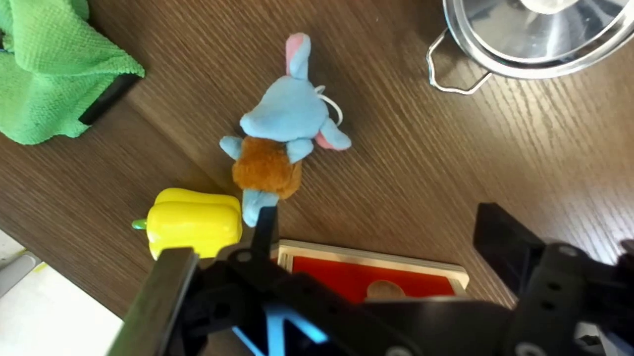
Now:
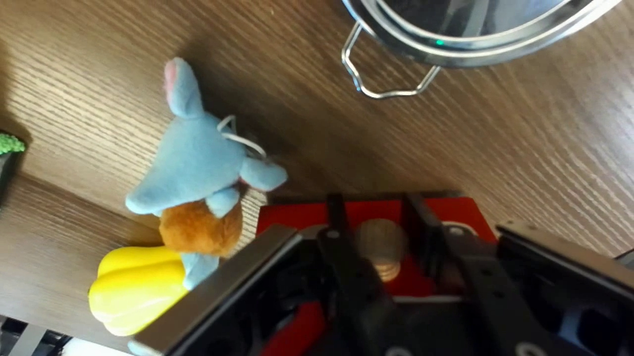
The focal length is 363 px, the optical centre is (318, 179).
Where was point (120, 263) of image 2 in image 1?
[178, 197]
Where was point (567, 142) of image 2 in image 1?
[556, 170]
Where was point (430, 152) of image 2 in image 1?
[457, 156]
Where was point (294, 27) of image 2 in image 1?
[388, 34]
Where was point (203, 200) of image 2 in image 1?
[286, 143]
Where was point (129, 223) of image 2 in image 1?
[193, 168]
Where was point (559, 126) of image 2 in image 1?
[553, 155]
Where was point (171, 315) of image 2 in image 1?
on the gripper
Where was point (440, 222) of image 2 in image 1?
moved
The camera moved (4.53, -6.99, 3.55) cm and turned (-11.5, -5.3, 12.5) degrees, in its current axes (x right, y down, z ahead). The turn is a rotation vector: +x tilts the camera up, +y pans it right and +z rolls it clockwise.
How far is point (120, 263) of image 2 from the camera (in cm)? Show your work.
In image 1: (178, 197)
Lens distortion: small
Without the rotation = (178, 197) rotated by (11.5, 5.3, -12.5) degrees = (214, 150)
Shift in y = 150 − 263 = -113 px
Pixels from centre = 150 − 179 = -29 px
Depth = (focal length × move down − pixels from centre × move ahead) / shift = (363 × (-6.99) − (-29) × 3.55) / (-113) = (-2537.37 − (-102.95)) / (-113) = -2434.42 / (-113) = 21.5 cm
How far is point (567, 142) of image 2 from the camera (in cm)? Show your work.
In image 1: (556, 170)
Lens distortion: small
Without the rotation = (556, 170) rotated by (11.5, 5.3, -12.5) degrees = (602, 31)
Shift in y = 31 − 142 = -111 px
Pixels from centre = 31 − 179 = -148 px
Depth = (focal length × move down − pixels from centre × move ahead) / shift = (363 × (-6.99) − (-148) × 3.55) / (-111) = (-2537.37 − (-525.4)) / (-111) = -2011.97 / (-111) = 18.1 cm
